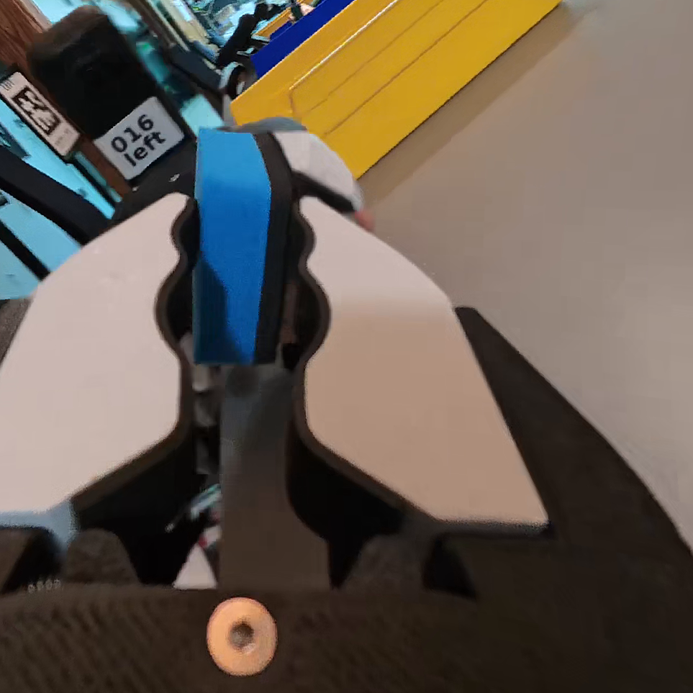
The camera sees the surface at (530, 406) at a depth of 0.09 m.
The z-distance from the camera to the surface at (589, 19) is 0.46 m.
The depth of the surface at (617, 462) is 0.08 m.
